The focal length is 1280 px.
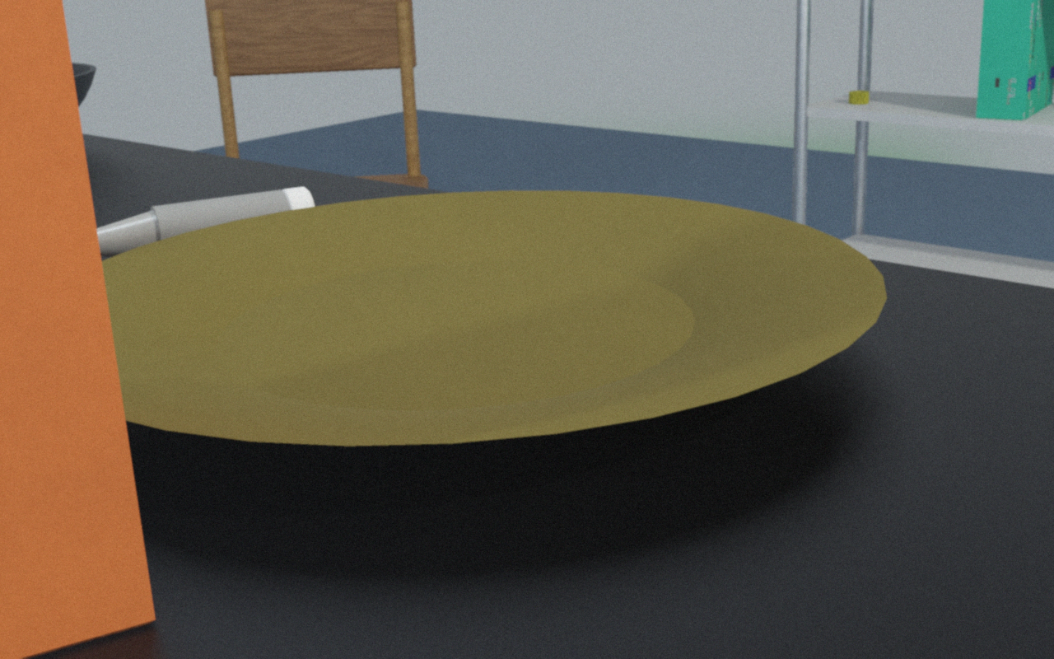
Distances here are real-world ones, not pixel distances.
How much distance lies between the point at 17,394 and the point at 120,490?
2.2 centimetres

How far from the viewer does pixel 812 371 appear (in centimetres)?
29.6

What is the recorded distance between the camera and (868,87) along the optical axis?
198.6 cm

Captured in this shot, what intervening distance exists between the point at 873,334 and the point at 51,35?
0.701 ft

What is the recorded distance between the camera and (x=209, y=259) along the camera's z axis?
0.370m

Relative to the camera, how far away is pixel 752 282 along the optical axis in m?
0.331

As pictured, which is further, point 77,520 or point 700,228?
point 700,228

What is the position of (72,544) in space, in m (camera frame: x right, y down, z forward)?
(-0.068, 0.032, 0.191)

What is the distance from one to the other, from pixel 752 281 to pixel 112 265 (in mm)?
174

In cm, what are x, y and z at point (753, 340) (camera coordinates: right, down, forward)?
(5.0, 0.2, 28.4)

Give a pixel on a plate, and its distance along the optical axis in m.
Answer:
[474, 315], 0.334 m

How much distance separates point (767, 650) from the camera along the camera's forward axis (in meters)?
0.187

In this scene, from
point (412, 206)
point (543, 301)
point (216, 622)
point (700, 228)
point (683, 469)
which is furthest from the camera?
point (412, 206)

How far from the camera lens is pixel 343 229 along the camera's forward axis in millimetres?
399

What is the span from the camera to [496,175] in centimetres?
505.1

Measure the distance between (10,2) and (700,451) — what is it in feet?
0.493

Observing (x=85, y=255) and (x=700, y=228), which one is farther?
(x=700, y=228)

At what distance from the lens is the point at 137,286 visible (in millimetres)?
344
